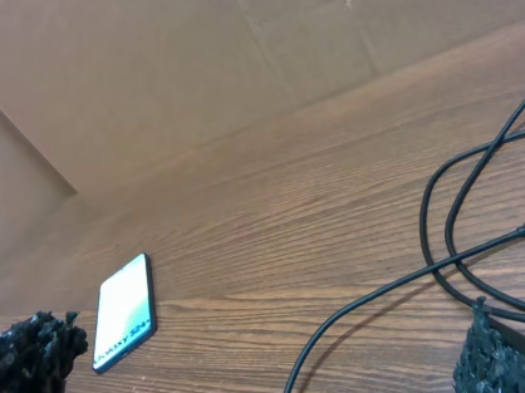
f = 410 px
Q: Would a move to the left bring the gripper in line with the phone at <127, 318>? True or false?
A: True
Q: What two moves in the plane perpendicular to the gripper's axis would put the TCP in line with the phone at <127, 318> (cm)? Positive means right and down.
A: [-15.6, 24.1]
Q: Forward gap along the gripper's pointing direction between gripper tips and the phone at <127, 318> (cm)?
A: 26.8
